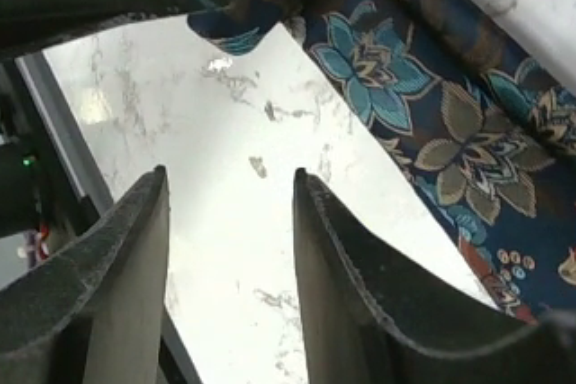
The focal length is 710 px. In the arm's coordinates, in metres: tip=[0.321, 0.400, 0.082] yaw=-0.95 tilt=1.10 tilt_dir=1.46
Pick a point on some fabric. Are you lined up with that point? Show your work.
Fabric: at (557, 213)
Where the gripper would land if it went straight down: (391, 147)
Gap right in the picture ≈ 0.042 m
Gap up in the picture ≈ -0.004 m
Picture right, in the arm's axes = (cos(yaw), sin(yaw)) = (cos(-0.95), sin(-0.95)) = (0.582, -0.813)
Picture up, in the arm's axes = (-sin(yaw), cos(yaw)) = (0.813, 0.582)
Move = gap right · picture right + gap up · picture up = 0.042 · (0.582, -0.813) + (-0.004) · (0.813, 0.582) = (0.021, -0.036) m
Goal = tip + move = (0.321, 0.400) + (0.021, -0.036) = (0.342, 0.364) m
Distance to move = √(0.021² + (-0.036)²) = 0.042 m
Lined up (within 0.02 m)? 0.042 ≥ 0.02, so no
